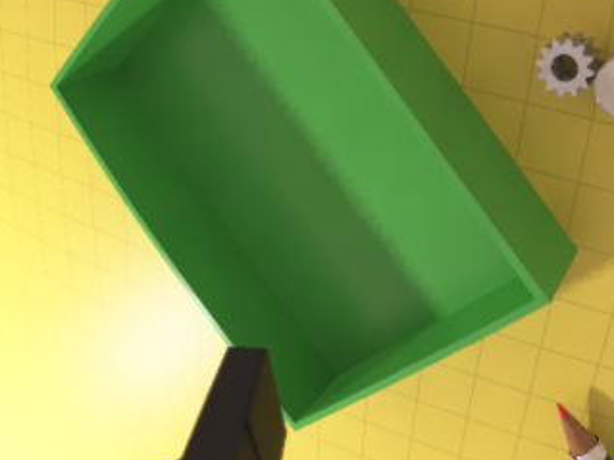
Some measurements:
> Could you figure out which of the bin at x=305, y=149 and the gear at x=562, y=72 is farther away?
the bin
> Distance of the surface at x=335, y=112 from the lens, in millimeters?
387 mm
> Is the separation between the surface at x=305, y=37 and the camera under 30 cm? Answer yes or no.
no
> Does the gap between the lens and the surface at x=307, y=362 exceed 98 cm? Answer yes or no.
no
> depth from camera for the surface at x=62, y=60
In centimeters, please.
48.9 cm
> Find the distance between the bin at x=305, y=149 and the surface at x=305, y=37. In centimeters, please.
6.0 cm
